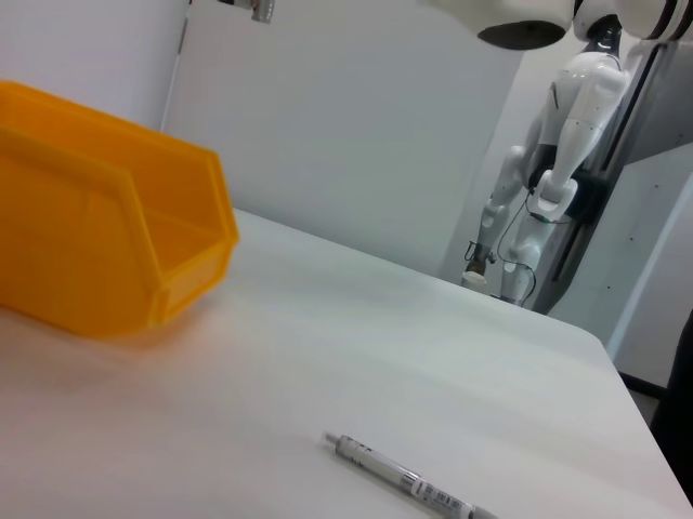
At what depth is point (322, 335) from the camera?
1.814ft

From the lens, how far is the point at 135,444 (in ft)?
1.151

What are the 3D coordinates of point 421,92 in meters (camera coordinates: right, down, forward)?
(0.100, -0.207, 0.803)

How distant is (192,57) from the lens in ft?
2.752

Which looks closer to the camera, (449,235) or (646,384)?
(449,235)

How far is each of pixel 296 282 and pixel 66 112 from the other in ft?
0.841

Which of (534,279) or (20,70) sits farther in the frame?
(534,279)

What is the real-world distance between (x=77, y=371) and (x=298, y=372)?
152 millimetres

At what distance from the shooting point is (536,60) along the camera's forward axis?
236.5 cm

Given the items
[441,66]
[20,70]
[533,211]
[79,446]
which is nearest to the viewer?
[79,446]

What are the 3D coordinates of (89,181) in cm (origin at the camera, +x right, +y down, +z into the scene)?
(-14.7, -4.8, 39.2)

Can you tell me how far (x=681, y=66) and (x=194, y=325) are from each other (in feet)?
6.022

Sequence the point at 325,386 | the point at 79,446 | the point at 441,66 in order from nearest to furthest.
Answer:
the point at 79,446 < the point at 325,386 < the point at 441,66

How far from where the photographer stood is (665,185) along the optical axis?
193.9 centimetres

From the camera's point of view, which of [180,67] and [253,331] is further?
[180,67]

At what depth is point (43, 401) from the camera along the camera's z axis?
361mm

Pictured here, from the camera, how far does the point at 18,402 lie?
0.355 metres

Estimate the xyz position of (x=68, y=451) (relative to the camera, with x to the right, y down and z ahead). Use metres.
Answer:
(-0.134, 0.094, 0.331)

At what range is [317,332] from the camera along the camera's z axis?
1.827ft

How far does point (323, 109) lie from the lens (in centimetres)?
82.6

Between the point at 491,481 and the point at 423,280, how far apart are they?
0.393m

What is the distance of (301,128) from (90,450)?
22.50 inches

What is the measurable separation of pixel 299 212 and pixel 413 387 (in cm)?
40.0
